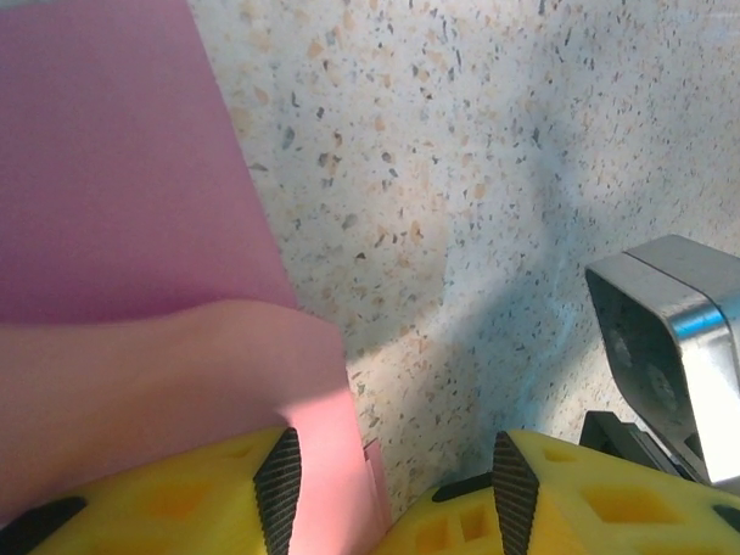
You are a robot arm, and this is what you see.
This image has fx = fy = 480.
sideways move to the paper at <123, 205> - 3.7 cm left
